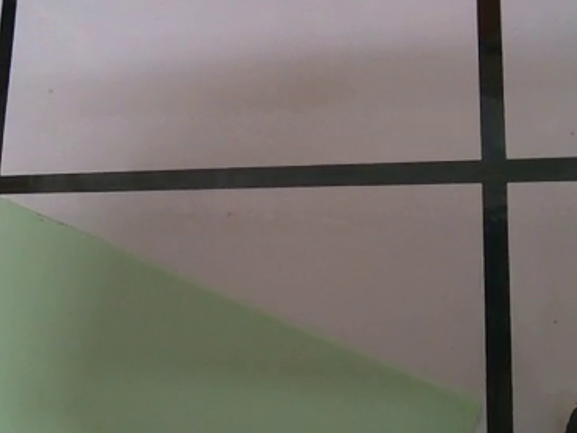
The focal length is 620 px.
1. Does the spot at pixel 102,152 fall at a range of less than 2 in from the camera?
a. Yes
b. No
b
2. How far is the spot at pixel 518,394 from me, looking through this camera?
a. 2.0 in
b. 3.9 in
b
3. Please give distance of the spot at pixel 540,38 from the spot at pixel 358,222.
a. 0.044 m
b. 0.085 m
a
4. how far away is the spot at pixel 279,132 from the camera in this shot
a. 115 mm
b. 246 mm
a
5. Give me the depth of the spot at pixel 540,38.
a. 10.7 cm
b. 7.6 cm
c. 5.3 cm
a
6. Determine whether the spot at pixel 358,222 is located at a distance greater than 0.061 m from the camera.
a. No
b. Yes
b
